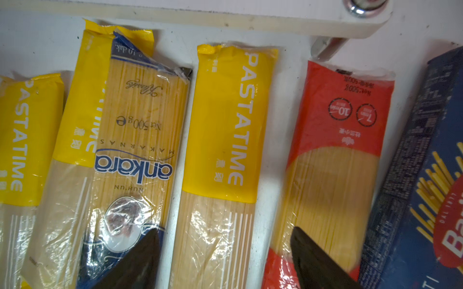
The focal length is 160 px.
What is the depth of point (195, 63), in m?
0.200
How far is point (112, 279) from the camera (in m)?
0.061
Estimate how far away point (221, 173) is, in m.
0.169
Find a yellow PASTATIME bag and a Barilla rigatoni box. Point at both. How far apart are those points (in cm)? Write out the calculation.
Yellow PASTATIME bag: pixel (230, 102), depth ~ 16.8 cm
Barilla rigatoni box: pixel (412, 256), depth ~ 13.8 cm
Offset across the image ~ 20.1 cm
Depth offset = 16.8 - 13.8 = 3.0 cm
Distance = sqrt(offset across the image**2 + depth offset**2) = sqrt(20.1**2 + 3.0**2) = 20.3 cm
